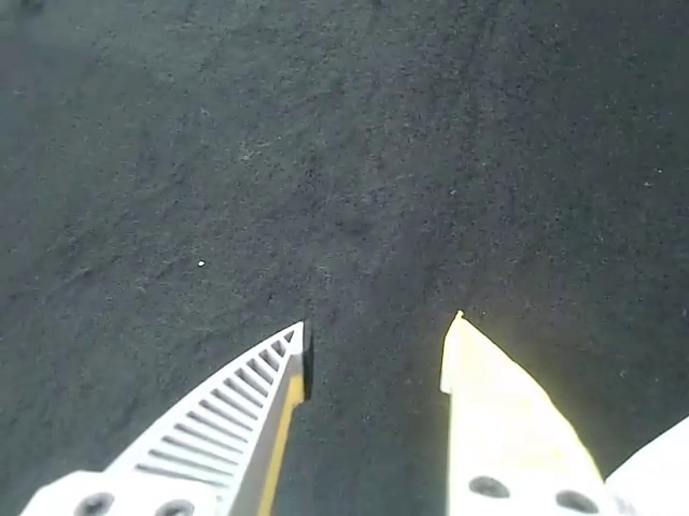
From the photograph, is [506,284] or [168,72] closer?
[506,284]

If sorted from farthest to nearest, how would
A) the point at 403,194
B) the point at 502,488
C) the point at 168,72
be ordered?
the point at 168,72, the point at 403,194, the point at 502,488

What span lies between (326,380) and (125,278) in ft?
0.293

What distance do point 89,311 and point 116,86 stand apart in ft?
0.352

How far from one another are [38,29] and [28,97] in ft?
0.141

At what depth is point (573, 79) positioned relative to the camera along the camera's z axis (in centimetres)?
20.5

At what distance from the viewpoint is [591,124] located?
0.646 ft

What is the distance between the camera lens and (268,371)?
0.342 feet

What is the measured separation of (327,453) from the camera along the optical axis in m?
0.163

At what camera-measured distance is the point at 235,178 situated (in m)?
0.205

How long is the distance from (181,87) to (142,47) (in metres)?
0.033

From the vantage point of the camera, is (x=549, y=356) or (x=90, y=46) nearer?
(x=549, y=356)

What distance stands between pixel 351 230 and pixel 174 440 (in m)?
0.119

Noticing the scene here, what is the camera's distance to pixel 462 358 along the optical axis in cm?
10.8

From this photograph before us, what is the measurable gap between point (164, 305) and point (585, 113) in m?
0.184

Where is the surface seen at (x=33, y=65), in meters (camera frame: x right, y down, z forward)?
(-0.146, -0.091, 0.239)

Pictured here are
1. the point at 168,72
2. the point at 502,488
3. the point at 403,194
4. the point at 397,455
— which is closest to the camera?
the point at 502,488

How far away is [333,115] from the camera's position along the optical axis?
0.211 meters

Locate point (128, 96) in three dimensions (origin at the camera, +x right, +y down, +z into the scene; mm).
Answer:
(-94, -71, 226)

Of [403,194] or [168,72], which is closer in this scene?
[403,194]

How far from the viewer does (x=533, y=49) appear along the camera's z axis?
0.212m

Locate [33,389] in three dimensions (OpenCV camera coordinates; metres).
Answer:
(-0.111, 0.051, 0.182)

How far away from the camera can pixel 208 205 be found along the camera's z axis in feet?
0.661
